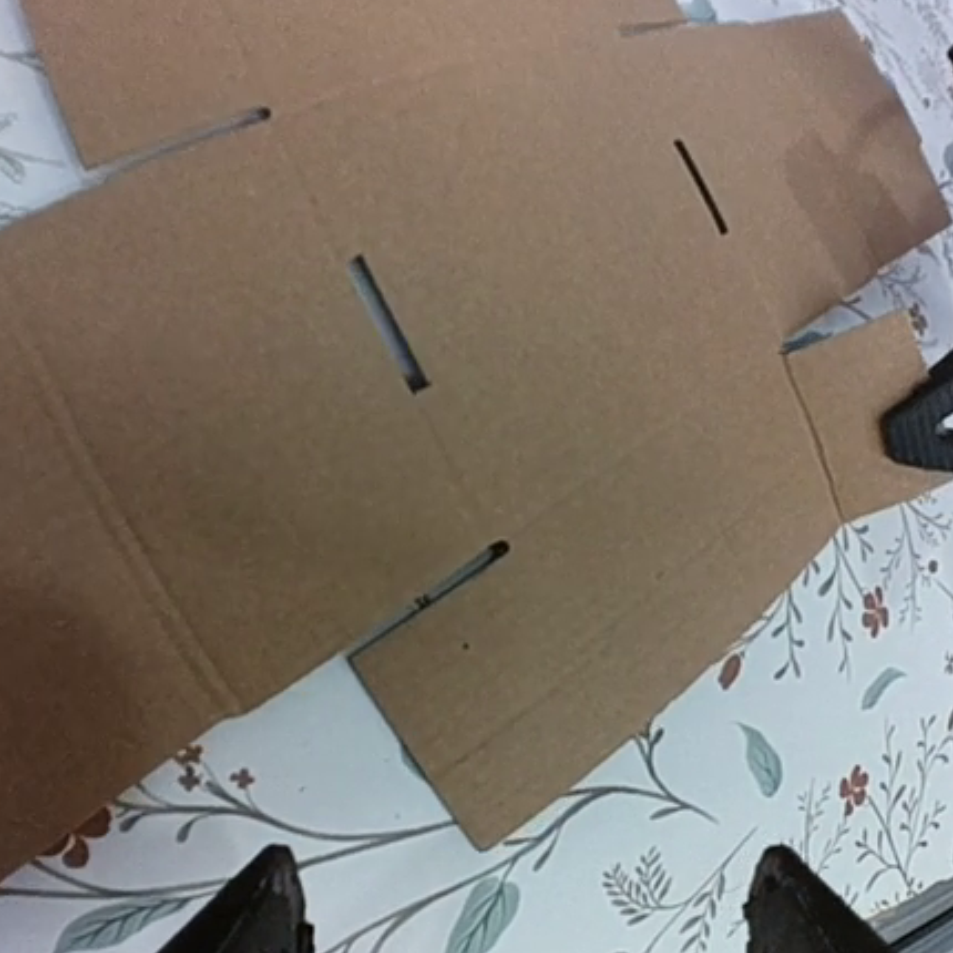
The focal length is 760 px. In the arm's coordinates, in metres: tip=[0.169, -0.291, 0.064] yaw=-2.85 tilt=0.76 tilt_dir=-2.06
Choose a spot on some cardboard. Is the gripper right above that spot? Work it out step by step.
Cardboard: at (145, 459)
Spot straight below the gripper: (361, 781)
Offset right in the picture ≈ -0.043 m
Offset up in the picture ≈ 0.062 m
Picture right, in the arm's axes = (cos(yaw), sin(yaw)) = (cos(-2.85), sin(-2.85)) = (-0.958, -0.287)
Picture up, in the arm's axes = (-sin(yaw), cos(yaw)) = (0.287, -0.958)
Move = offset right × picture right + offset up × picture up = -0.043 × (-0.958, -0.287) + 0.062 × (0.287, -0.958) = (0.059, -0.047) m
Target = tip + move = (0.169, -0.291) + (0.059, -0.047) = (0.228, -0.338) m
Length of the move = √(0.059² + (-0.047)²) = 0.075 m
Lined up (within 0.02 m)? 0.075 ≥ 0.02, so no
